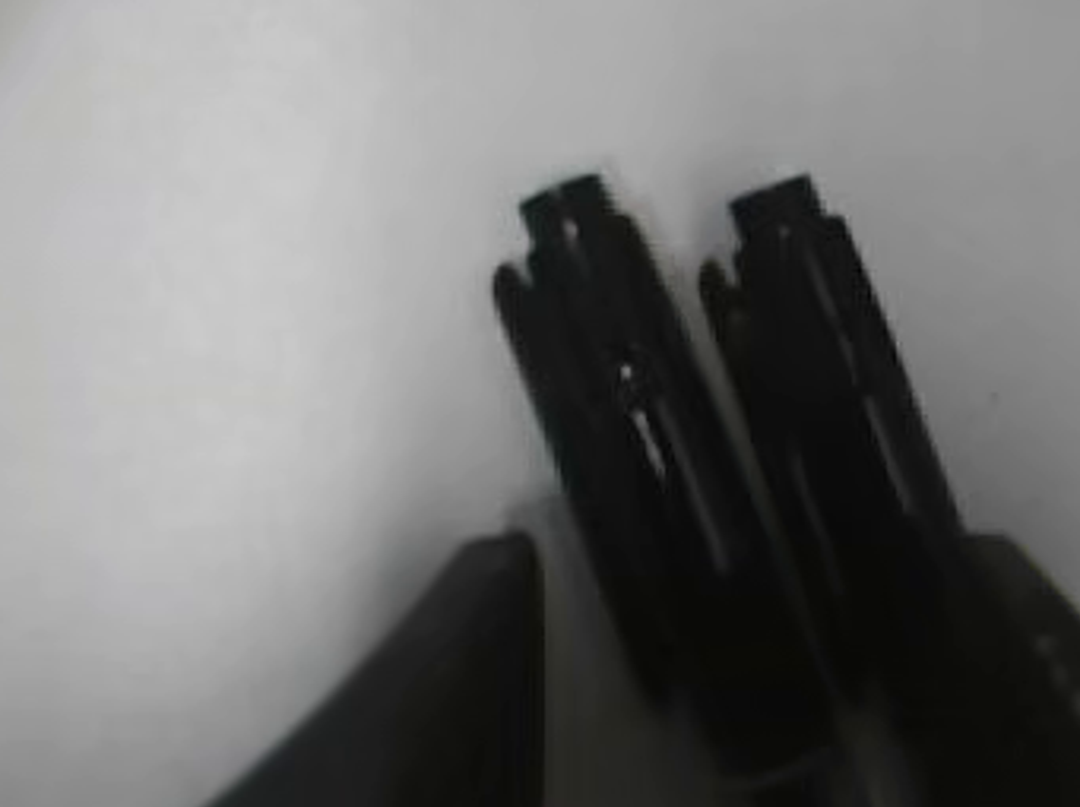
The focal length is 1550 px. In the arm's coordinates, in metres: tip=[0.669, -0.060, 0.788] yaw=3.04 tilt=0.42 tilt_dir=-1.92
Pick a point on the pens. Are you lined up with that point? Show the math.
Pens: pixel (638, 450)
Going straight down, the gripper lands at: (735, 692)
Offset right in the picture ~ -0.008 m
Offset up in the picture ~ 0.018 m
Picture right, in the arm's axes = (cos(yaw), sin(yaw)) = (cos(3.04), sin(3.04)) = (-0.995, 0.101)
Picture up, in the arm's axes = (-sin(yaw), cos(yaw)) = (-0.101, -0.995)
Move = offset right * picture right + offset up * picture up = -0.008 * (-0.995, 0.101) + 0.018 * (-0.101, -0.995) = (0.006, -0.019) m
Target = tip + move = (0.669, -0.060) + (0.006, -0.019) = (0.675, -0.079) m
Distance to move = sqrt(0.006**2 + (-0.019)**2) = 0.01992 m
Lined up (within 0.02 m)? 0.01992 < 0.02, so yes
